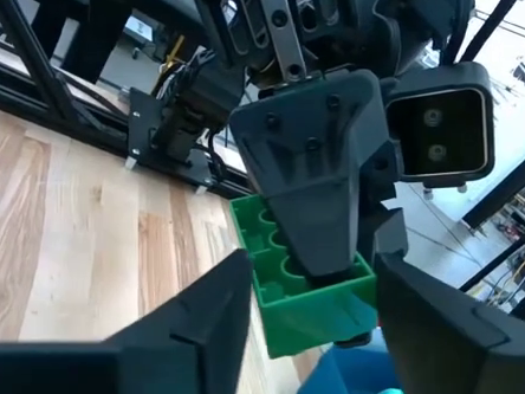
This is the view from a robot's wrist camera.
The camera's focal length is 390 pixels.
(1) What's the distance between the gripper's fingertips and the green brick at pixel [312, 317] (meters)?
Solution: Around 0.015 m
